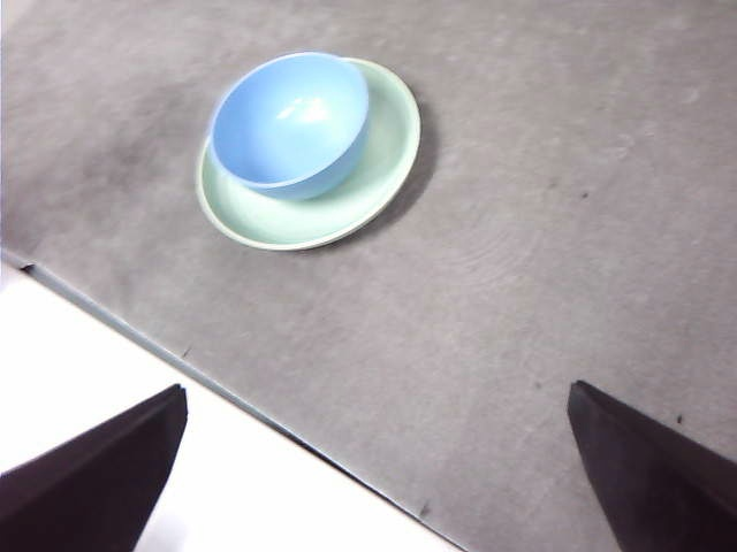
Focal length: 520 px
closest to lens, pixel (578, 513) or the pale floor at (139, 381): pixel (578, 513)
more distant of pixel (572, 267) / pixel (297, 117): pixel (297, 117)
closer: pixel (141, 357) or pixel (36, 17): pixel (141, 357)
Euclidean distance the pale floor at (139, 381) to pixel (36, 17): 58.1 cm
pixel (707, 52) z distance from camera: 41.1 cm
point-to-point distance pixel (578, 513)–pixel (572, 267): 15.7 cm
pixel (260, 461) camera range: 35.9 cm
